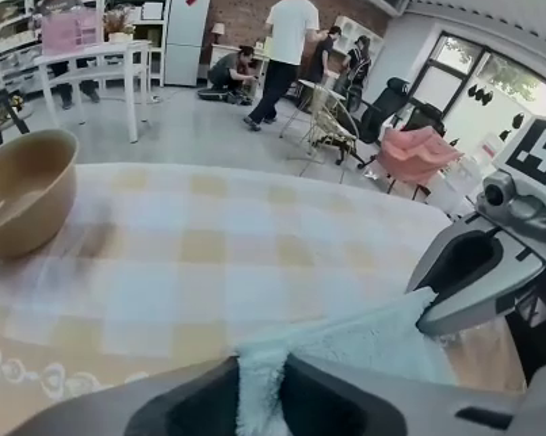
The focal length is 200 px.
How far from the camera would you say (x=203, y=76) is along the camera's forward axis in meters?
3.22

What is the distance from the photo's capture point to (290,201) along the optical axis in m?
0.21

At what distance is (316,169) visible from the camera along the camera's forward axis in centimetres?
214.7

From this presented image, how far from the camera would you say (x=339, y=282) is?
0.16 m

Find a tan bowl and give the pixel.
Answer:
(12, 192)

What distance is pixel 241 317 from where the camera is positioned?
11.5cm

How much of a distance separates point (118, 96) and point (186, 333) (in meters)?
3.48

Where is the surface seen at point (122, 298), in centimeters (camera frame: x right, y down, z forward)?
(-9.1, 4.6, 9.8)

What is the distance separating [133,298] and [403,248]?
27.0cm

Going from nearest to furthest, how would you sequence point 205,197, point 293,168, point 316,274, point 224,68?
point 316,274, point 205,197, point 293,168, point 224,68

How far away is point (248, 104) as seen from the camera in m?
3.04

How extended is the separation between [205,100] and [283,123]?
1.17 meters

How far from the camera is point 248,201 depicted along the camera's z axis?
0.628 feet

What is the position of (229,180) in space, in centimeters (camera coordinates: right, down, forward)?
(-4.3, -3.8, 20.4)

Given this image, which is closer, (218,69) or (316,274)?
(316,274)

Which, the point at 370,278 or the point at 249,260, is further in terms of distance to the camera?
the point at 370,278

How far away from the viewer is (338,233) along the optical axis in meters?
0.20

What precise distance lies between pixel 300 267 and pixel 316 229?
0.05 m
